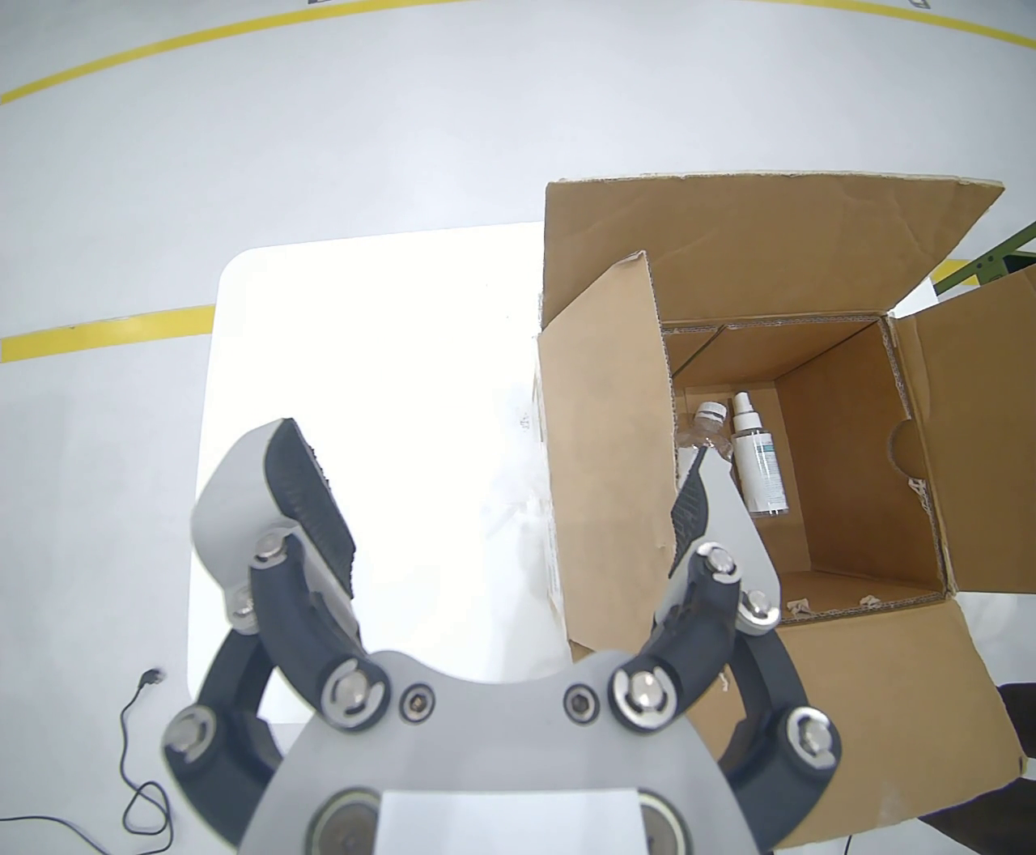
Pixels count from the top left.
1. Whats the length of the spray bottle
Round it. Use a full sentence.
Lengthwise, the spray bottle comes in at around 14 cm.
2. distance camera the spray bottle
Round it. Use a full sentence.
The camera is separated from the spray bottle by 41 cm.
